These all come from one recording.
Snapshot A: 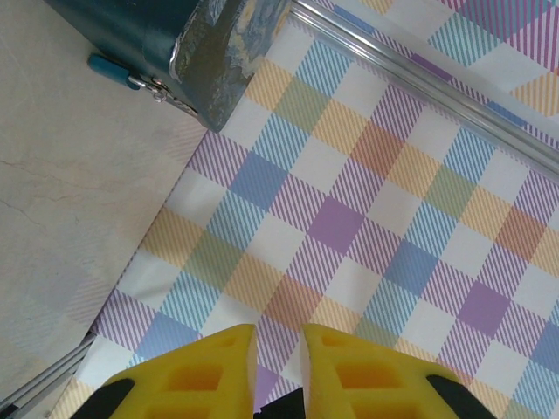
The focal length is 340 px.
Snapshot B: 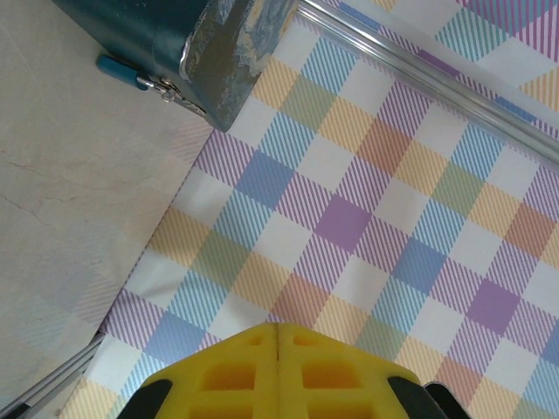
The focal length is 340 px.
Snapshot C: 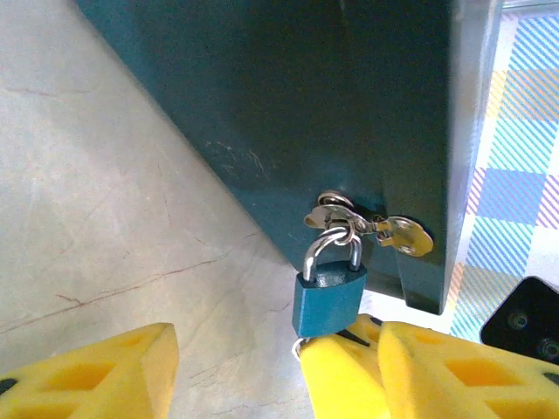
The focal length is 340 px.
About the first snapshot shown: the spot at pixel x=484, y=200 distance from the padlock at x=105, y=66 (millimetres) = 743
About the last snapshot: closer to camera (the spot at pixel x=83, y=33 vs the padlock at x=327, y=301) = spot at pixel x=83, y=33
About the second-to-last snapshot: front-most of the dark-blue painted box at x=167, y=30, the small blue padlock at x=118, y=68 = dark-blue painted box
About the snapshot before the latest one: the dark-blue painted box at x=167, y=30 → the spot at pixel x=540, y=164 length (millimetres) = 836
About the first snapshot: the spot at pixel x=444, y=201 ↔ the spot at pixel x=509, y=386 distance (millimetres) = 402
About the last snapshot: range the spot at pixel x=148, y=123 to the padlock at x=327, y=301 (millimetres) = 77
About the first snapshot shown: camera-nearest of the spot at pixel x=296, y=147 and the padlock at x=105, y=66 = padlock at x=105, y=66
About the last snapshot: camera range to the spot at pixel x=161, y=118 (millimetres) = 101
